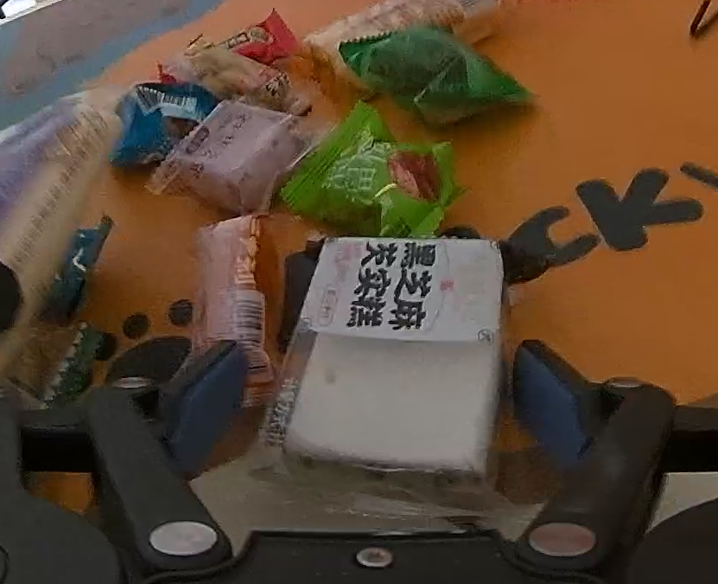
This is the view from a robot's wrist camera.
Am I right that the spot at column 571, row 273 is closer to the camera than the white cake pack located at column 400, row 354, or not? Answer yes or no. No.
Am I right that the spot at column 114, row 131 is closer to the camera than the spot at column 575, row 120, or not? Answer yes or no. Yes.
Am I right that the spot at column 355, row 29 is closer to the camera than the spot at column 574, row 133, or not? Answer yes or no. No.
